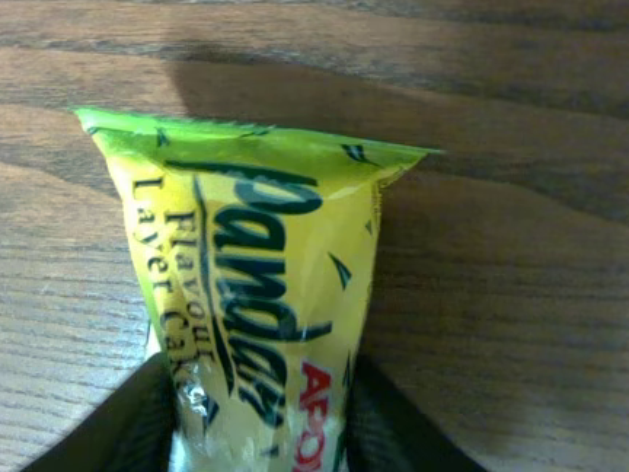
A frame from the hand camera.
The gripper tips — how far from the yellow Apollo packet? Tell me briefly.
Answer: Looks like 1.8 in.
